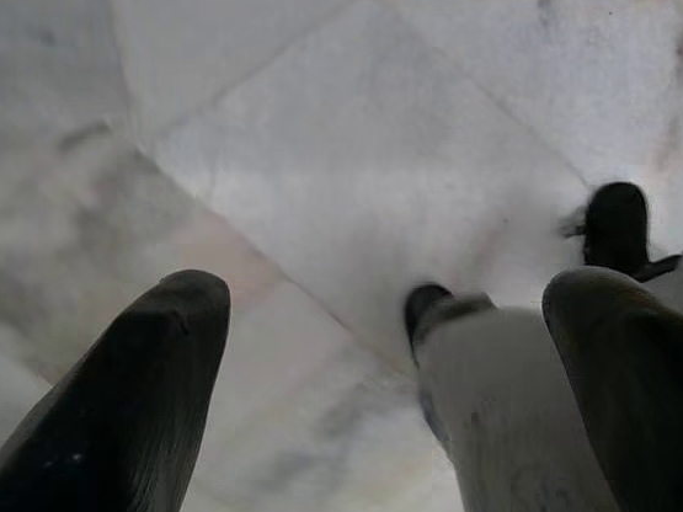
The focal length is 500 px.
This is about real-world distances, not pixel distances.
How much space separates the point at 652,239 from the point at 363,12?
436 millimetres

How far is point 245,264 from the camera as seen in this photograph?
1.994 ft

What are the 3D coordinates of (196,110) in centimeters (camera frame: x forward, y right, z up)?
(59.8, -17.2, 17.3)

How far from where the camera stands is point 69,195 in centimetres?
61.6

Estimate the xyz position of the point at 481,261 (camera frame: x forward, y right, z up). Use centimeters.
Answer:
(59.3, 16.9, -0.7)

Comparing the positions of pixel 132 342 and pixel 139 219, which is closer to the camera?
pixel 132 342

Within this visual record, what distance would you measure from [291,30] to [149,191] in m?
0.255

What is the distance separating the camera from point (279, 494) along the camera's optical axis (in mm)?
632

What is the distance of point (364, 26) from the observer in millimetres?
579

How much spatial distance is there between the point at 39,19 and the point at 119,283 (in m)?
0.326

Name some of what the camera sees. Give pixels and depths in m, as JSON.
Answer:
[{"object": "marble floor", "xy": [366, 153], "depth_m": 0.591}]

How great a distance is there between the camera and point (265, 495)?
0.633m

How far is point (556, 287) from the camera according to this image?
0.098 meters

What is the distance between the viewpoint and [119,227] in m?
0.614

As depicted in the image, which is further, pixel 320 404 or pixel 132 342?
pixel 320 404

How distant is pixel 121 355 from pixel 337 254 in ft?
1.758

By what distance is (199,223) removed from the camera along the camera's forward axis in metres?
0.608
